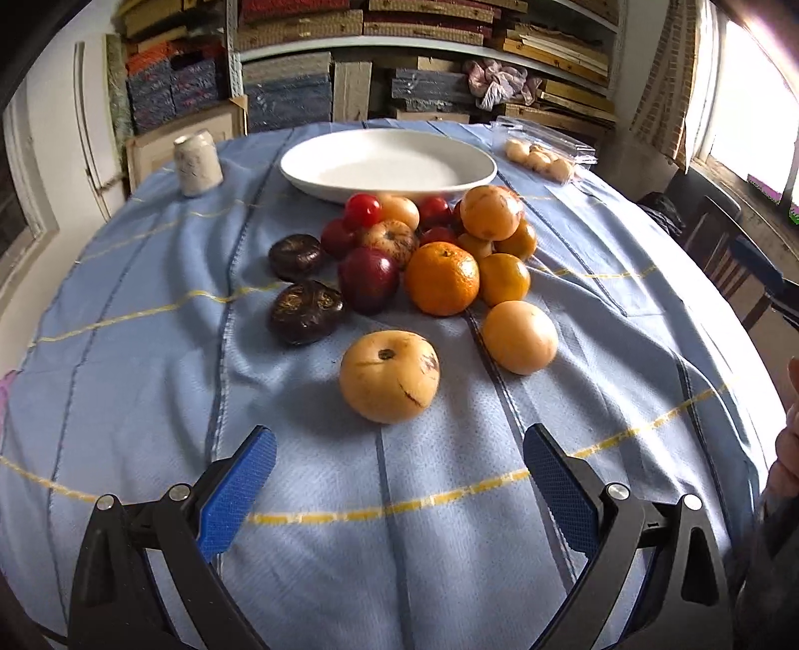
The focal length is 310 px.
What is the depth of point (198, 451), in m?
0.127
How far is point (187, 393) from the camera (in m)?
0.147
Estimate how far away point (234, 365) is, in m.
0.162
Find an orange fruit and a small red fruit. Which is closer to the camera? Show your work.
Orange fruit: pixel (442, 276), depth: about 17.0 cm
Small red fruit: pixel (339, 240), depth: about 21.5 cm
Comparison: 17.0 < 21.5
Closer: orange fruit
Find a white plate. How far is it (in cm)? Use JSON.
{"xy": [398, 161], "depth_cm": 36.6}
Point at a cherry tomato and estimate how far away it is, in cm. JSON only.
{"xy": [362, 208], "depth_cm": 20.2}
